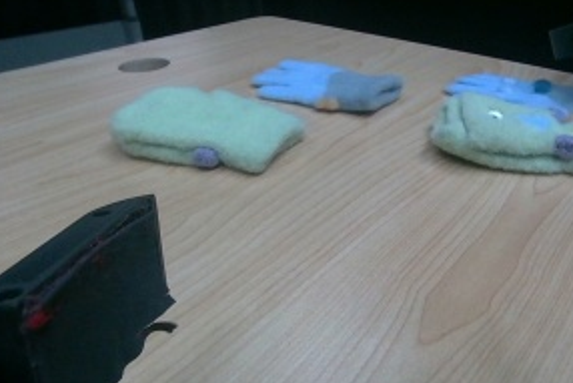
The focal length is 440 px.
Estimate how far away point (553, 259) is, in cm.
19.8
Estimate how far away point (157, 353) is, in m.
0.154
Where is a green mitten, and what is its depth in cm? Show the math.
Position in the image: (201, 129)
Edge pixels: (113, 118), (302, 139)
Span in pixels = √((302 - 113)² + (139 - 118)²) = 190 px
Real span ≈ 11.9 cm
Distance = focal length × real span / span in pixels = 440 × 11.9 / 190 = 27.6 cm
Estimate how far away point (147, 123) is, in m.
0.269
